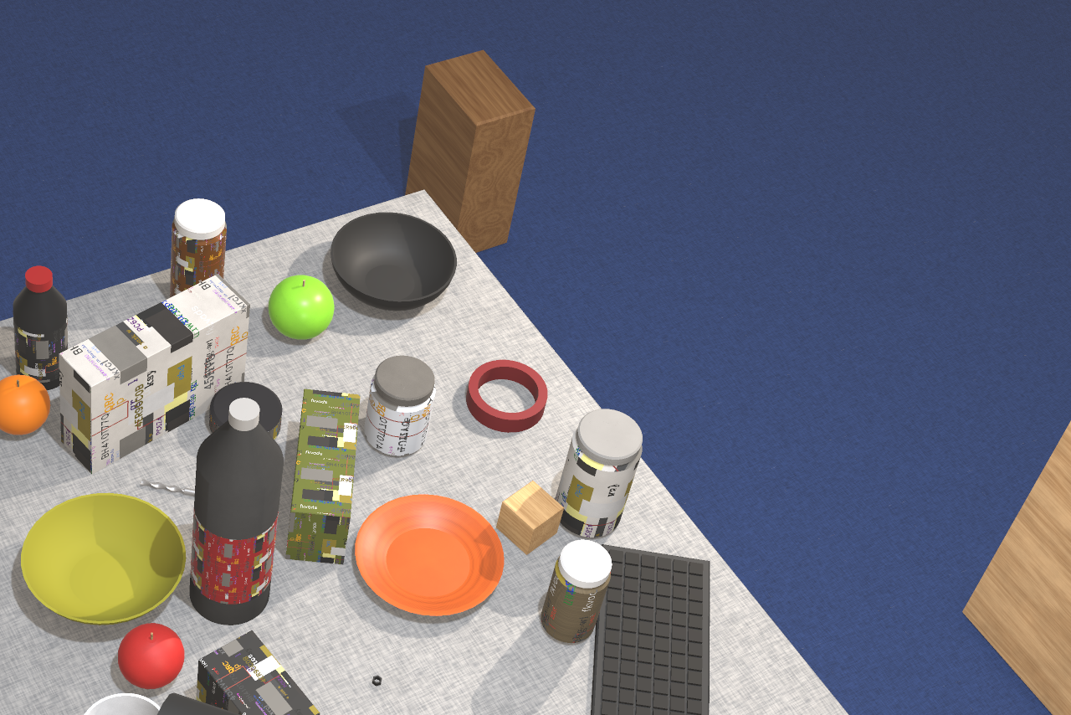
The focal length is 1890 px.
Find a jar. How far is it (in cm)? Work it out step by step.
Position in the image: (576, 591)
Edge pixels: (550, 583), (603, 599)
Apparent size = sqrt((603 - 550)^2 + (599 - 583)^2) = 55 px
Actual size ≈ 6.0 cm
Depth = focal length * actual size / apparent size = 1890 * 6.0 / 55 = 206.2 cm
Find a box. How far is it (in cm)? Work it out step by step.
Position in the image: (323, 477)
Edge pixels: (315, 561), (333, 392)
Apparent size = sqrt((333 - 315)^2 + (561 - 392)^2) = 170 px
Actual size ≈ 20.0 cm
Depth = focal length * actual size / apparent size = 1890 * 20.0 / 170 = 222.4 cm
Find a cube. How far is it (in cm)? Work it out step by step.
Position in the image: (530, 517)
Edge pixels: (509, 539), (549, 495)
Apparent size = sqrt((549 - 509)^2 + (539 - 495)^2) = 59 px
Actual size ≈ 6.9 cm
Depth = focal length * actual size / apparent size = 1890 * 6.9 / 59 = 221.0 cm
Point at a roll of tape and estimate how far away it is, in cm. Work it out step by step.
Position in the image: (501, 417)
Edge pixels: (467, 386), (545, 405)
Apparent size = sqrt((545 - 467)^2 + (405 - 386)^2) = 80 px
Actual size ≈ 9.8 cm
Depth = focal length * actual size / apparent size = 1890 * 9.8 / 80 = 231.5 cm
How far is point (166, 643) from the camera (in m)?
1.971
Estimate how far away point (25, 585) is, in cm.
206.2
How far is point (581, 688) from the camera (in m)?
2.090
